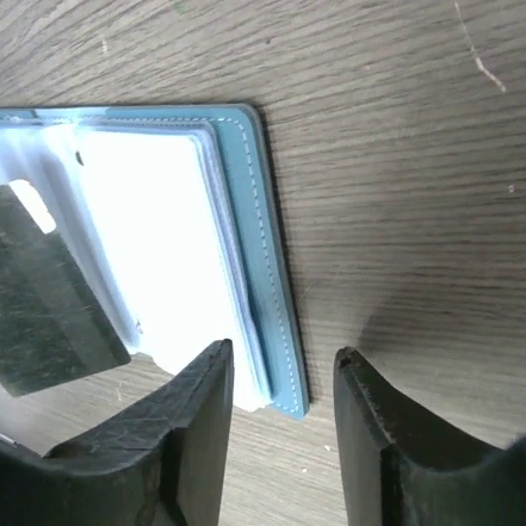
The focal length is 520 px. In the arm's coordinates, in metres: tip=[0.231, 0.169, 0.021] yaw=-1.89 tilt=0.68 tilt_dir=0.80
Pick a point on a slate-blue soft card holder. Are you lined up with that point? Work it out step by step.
Slate-blue soft card holder: at (233, 119)
Where the gripper would land, going straight down: (302, 336)
Error right in the picture ≈ -0.019 m
Error up in the picture ≈ 0.063 m
Picture right, in the arm's axes = (cos(yaw), sin(yaw)) = (cos(-1.89), sin(-1.89)) = (-0.314, -0.949)
Picture up, in the arm's axes = (-sin(yaw), cos(yaw)) = (0.949, -0.314)
Move = error right × picture right + error up × picture up = -0.019 × (-0.314, -0.949) + 0.063 × (0.949, -0.314) = (0.066, -0.002) m
Goal = tip + move = (0.231, 0.169) + (0.066, -0.002) = (0.297, 0.167) m
Length of the move = √(0.066² + (-0.002)²) = 0.066 m
Lined up (within 0.02 m)? 0.066 ≥ 0.02, so no
